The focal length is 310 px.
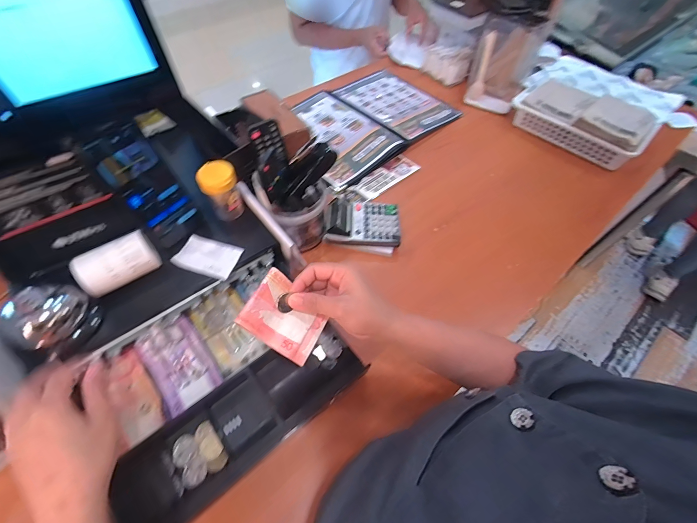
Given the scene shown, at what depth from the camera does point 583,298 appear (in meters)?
1.61

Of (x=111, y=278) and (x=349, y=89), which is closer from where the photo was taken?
(x=111, y=278)

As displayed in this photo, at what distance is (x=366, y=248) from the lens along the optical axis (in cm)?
57.0

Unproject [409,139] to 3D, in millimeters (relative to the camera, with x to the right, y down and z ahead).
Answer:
(149, -298, 754)

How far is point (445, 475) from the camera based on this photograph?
221 mm

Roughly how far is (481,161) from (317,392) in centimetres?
90.0

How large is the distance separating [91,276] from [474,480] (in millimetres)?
450

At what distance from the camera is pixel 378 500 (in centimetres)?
24.1

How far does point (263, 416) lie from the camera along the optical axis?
386 millimetres

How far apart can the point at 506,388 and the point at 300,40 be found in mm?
1301

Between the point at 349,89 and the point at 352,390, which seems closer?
the point at 352,390

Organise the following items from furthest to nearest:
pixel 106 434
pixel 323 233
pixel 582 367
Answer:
pixel 323 233, pixel 582 367, pixel 106 434

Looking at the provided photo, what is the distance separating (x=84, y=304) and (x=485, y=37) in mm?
990

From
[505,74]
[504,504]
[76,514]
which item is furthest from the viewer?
[505,74]

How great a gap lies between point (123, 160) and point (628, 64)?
144.4cm

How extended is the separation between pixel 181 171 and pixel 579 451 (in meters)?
0.52

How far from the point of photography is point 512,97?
32.97 inches

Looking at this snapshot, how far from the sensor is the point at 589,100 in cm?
76.4

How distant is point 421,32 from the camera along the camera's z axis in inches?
39.49

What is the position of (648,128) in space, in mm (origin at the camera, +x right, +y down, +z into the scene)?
(688, -304, 708)

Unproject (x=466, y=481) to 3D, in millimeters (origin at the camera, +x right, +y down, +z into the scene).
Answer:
(78, 147, 206)

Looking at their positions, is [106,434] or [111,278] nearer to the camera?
[106,434]

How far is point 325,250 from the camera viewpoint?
577 mm
